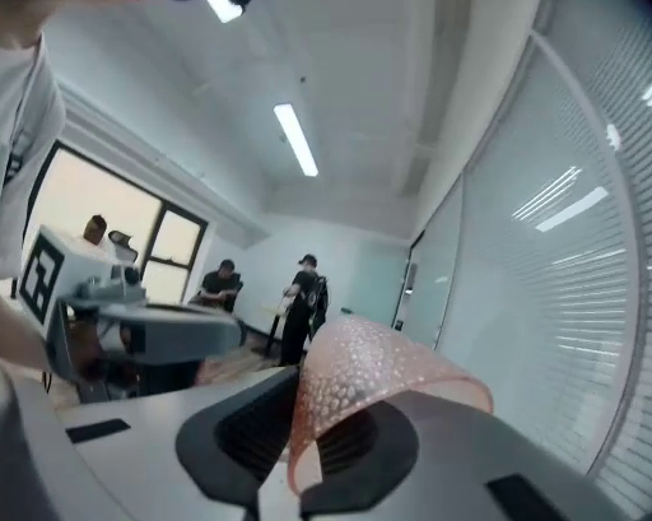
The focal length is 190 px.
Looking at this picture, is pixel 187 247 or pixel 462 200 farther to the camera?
pixel 187 247

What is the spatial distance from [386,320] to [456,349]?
8.202 feet

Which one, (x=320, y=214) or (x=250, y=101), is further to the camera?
(x=320, y=214)

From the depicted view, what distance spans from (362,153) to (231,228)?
2.794 metres

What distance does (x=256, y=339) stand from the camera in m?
3.286

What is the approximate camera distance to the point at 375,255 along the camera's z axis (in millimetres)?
3570

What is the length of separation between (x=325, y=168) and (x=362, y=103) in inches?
63.98

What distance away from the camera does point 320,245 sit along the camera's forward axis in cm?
378.3

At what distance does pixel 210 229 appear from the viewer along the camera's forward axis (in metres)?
3.139

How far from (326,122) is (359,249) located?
2198 mm

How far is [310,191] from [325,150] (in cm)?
109.8

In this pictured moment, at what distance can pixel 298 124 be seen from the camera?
6.321 feet

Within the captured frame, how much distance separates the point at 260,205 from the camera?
407.6cm

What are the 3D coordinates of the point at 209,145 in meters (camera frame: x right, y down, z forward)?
(-1.781, -1.845, 2.495)

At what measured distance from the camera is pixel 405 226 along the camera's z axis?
3620mm

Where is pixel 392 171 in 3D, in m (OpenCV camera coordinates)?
(1.185, -1.575, 3.205)

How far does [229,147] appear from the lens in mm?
2864

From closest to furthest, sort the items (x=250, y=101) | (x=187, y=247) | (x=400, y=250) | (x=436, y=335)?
1. (x=436, y=335)
2. (x=250, y=101)
3. (x=187, y=247)
4. (x=400, y=250)

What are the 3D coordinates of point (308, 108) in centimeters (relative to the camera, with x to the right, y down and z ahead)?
(-20.1, -211.2, 231.8)

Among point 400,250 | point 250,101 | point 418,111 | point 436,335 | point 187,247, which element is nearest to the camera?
point 436,335

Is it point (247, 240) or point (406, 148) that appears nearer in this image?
point (406, 148)

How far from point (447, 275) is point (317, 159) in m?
3.058

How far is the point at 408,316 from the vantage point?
222.8cm
